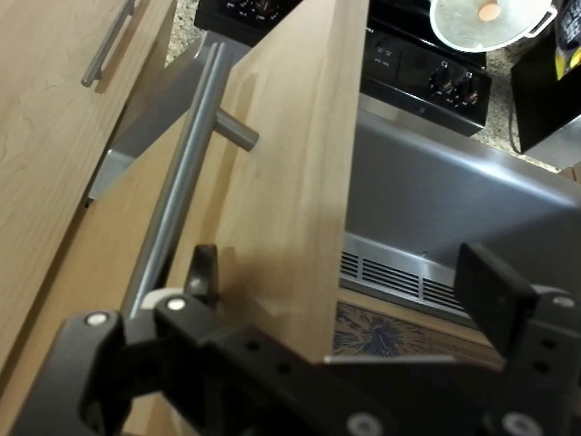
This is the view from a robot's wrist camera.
Input: Pixel (43, 108) vs pixel (113, 320): how much deeper into the scene is the first? Use cm.
Output: 38.5 centimetres.
Input: Pixel (575, 57) vs pixel (123, 92): how much deeper into the scene is the first? Use cm.
Output: 51.5 centimetres.
Input: Pixel (474, 351) vs pixel (362, 390): how much deeper into the scene is the first? Use cm.
Output: 54.2 centimetres.
Input: distance from camera to pixel (514, 19)? Use cm.
Output: 106.7 centimetres.
Input: Q: distance between pixel (123, 92) and pixel (575, 57)? Use cm.
Output: 101.2 centimetres.
Input: Let me check the distance from pixel (43, 108) to pixel (474, 351). Use cm.
Output: 62.6 centimetres.
